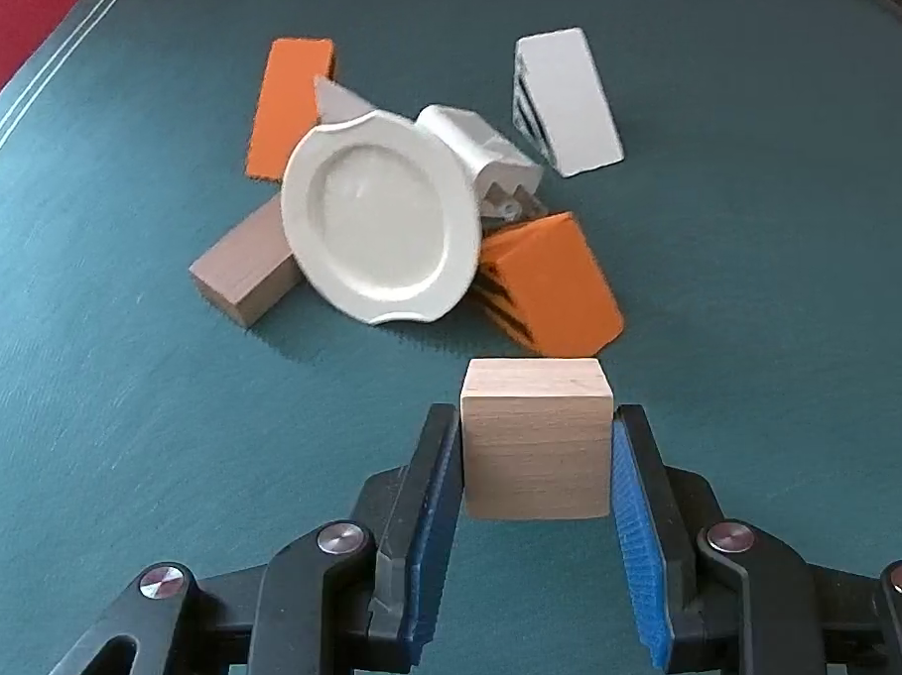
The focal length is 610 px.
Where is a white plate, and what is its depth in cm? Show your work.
Location: (376, 198)
Edge pixels: (355, 119), (407, 320)
Apparent span = sqrt((407 - 355)^2 + (320 - 119)^2) = 208 px
Physical span: about 6.0 cm
Depth = focal length * physical span / apparent span = 610 * 6.0 / 208 = 17.6 cm
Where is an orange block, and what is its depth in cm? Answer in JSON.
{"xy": [288, 109], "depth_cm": 22.4}
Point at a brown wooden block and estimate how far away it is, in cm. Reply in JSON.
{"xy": [249, 266], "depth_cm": 17.9}
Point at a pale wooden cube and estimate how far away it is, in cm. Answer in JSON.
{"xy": [536, 417], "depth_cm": 11.3}
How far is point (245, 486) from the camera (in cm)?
14.5
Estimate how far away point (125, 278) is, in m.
0.189
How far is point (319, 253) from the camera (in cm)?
18.0
